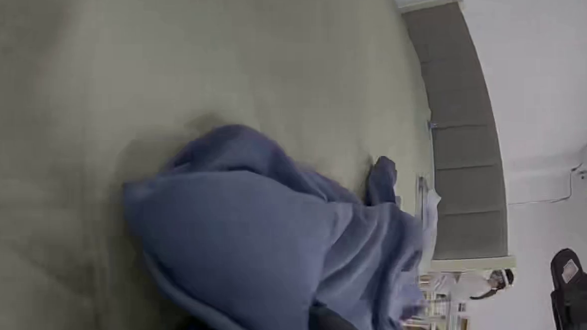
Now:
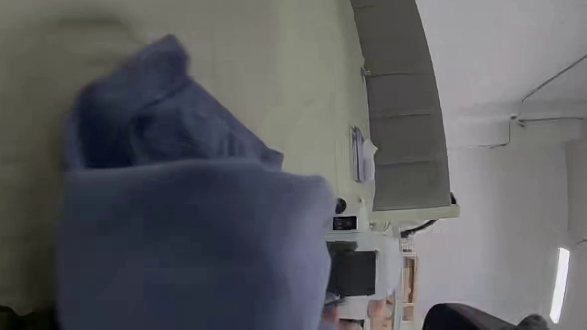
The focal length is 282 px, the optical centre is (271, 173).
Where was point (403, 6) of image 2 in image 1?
[465, 60]
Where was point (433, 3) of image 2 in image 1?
[494, 54]
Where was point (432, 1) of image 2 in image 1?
[492, 52]
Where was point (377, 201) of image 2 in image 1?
[438, 249]
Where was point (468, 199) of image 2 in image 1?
[527, 256]
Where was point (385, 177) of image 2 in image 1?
[447, 226]
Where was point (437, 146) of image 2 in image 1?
[497, 197]
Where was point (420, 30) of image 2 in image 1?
[481, 83]
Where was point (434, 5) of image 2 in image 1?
[495, 56]
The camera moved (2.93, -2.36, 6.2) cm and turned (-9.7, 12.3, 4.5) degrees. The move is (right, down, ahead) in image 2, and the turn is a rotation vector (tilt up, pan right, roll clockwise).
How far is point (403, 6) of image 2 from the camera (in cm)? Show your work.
Match in image 1: (465, 60)
Lens distortion: too large to triangulate
Depth by eye: about 90.3 cm
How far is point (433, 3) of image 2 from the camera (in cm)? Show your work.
Match in image 1: (494, 54)
Lens distortion: too large to triangulate
Depth by eye: about 140.2 cm
